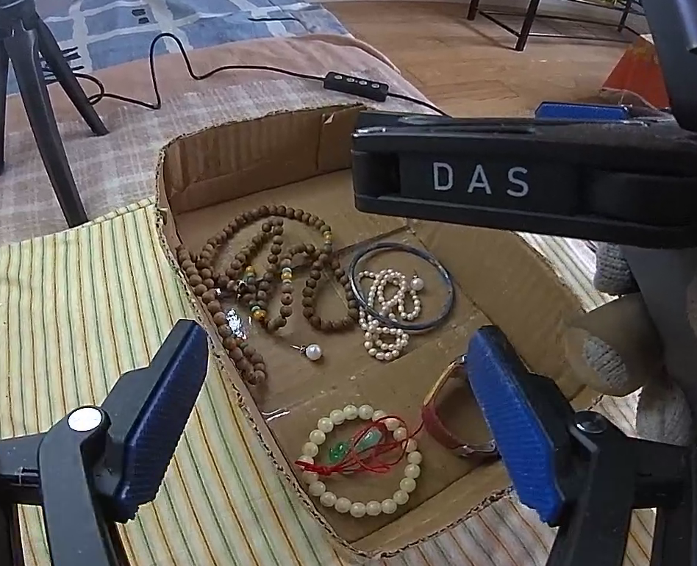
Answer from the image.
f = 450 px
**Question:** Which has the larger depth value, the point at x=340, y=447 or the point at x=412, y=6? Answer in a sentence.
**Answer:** Between the point at x=412, y=6 and the point at x=340, y=447, the one that lies farther from the camera is the point at x=412, y=6.

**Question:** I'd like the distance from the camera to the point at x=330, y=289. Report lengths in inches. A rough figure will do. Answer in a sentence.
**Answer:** The camera is separated from the point at x=330, y=289 by 11 inches.

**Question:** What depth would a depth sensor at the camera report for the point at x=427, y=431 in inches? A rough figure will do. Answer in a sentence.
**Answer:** The camera's distance to the point at x=427, y=431 comes out to 9 inches.

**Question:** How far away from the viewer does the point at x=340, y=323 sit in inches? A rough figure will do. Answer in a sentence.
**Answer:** The point at x=340, y=323 is at a depth of 11 inches.

